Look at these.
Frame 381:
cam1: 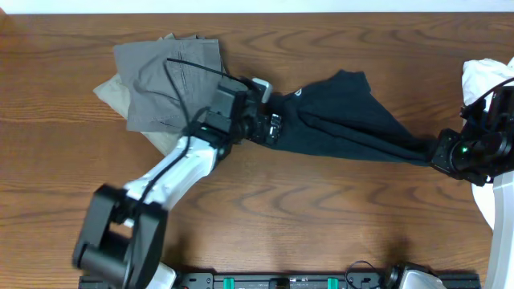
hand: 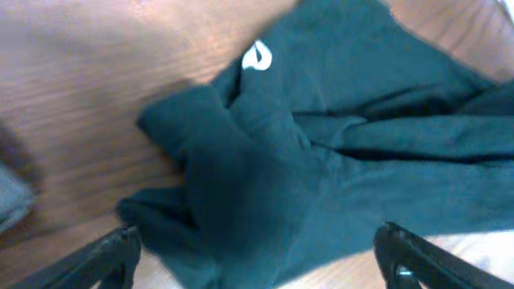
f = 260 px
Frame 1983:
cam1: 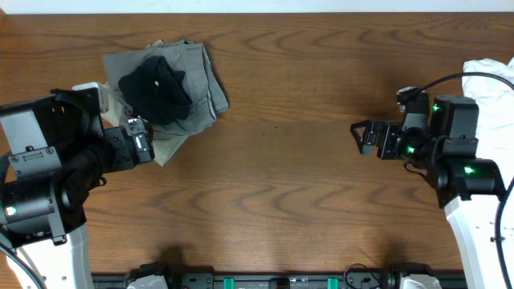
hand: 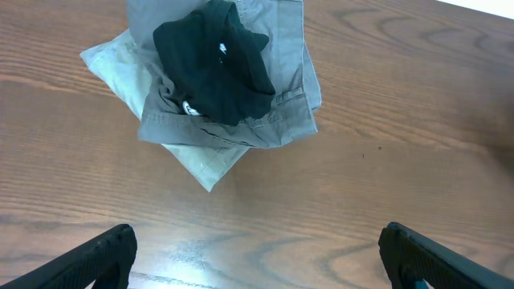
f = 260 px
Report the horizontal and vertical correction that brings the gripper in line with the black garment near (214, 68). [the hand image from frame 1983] Go 59 millimeters to the left and 11 millimeters up.
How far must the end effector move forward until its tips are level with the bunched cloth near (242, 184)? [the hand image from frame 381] 69 millimeters in the pointing direction.
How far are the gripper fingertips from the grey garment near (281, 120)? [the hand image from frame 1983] Around 290 millimeters to the grey garment near (281, 120).
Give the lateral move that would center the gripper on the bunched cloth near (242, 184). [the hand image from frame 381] Should be 10 millimeters to the left.
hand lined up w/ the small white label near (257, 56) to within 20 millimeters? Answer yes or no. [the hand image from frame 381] no
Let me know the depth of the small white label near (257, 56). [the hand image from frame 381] The camera is 203 millimeters from the small white label near (257, 56).
